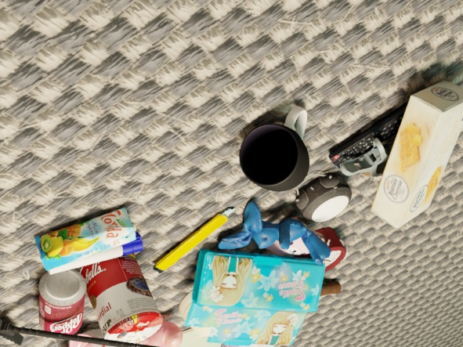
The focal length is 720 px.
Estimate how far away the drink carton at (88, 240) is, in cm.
94.7
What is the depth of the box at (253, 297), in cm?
122.2
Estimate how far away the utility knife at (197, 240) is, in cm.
111.2
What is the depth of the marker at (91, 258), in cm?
100.6
